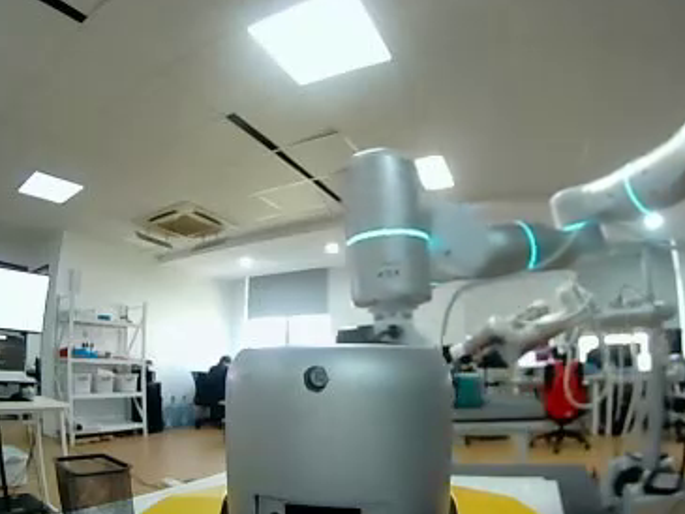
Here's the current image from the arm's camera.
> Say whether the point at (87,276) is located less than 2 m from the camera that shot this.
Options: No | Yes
No
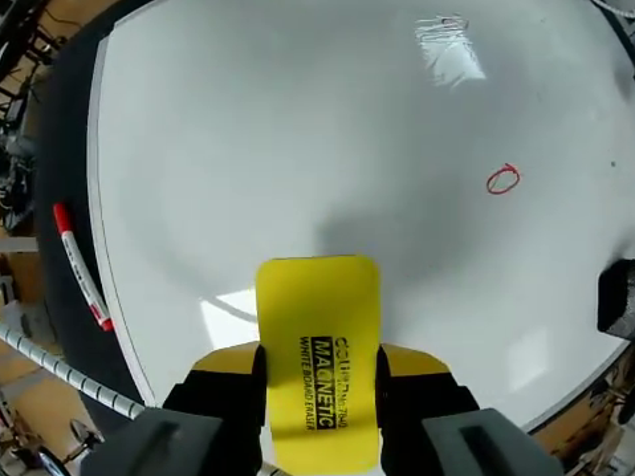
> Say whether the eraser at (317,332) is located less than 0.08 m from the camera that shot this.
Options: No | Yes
No
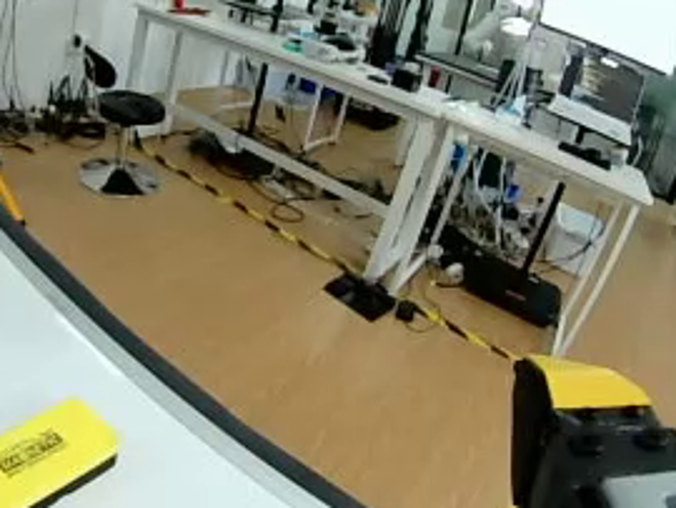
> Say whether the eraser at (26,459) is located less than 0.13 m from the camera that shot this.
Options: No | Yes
No
